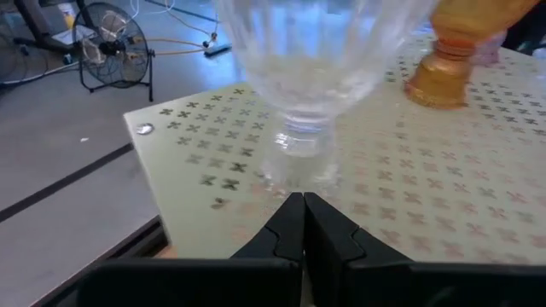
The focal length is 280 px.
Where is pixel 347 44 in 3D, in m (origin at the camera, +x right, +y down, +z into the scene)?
(0.020, -0.030, 0.074)

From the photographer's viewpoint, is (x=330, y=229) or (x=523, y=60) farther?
(x=523, y=60)

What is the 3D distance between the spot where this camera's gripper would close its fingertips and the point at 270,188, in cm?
1.8

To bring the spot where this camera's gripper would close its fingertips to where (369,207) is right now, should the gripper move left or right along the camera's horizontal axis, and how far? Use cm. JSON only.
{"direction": "right", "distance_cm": 2.9}

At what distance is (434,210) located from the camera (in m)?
0.115

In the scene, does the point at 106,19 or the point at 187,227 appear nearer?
the point at 187,227

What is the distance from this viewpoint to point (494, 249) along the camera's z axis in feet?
0.333

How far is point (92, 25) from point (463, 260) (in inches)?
100.45

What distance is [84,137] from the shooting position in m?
1.569

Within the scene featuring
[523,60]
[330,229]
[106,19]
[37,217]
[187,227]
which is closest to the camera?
[330,229]

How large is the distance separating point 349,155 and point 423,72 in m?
0.085

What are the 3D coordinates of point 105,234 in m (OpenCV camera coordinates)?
(-0.714, 0.326, 1.148)

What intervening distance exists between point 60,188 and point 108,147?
316 millimetres

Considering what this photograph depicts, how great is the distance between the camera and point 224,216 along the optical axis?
0.110 metres

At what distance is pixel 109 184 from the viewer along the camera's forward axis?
4.408 feet

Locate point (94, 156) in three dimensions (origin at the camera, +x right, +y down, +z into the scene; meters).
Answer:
(-0.968, 0.001, 1.463)

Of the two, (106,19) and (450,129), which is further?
(106,19)

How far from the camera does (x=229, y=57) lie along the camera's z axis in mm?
2608

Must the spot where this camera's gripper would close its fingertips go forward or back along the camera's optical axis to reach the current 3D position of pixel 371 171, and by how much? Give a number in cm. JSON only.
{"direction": "forward", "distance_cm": 2.1}

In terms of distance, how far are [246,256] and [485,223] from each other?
4.10 inches

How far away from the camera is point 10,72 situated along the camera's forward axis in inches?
80.94

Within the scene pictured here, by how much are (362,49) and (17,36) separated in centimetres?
325.7

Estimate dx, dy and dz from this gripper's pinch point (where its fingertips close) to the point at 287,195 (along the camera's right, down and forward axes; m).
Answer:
(-0.005, -0.002, 0.008)

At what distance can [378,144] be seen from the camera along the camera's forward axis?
14.6 centimetres

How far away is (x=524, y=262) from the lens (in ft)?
0.322

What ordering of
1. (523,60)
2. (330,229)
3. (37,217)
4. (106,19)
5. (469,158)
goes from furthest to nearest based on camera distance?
1. (106,19)
2. (37,217)
3. (523,60)
4. (469,158)
5. (330,229)

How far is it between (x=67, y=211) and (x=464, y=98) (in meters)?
1.493
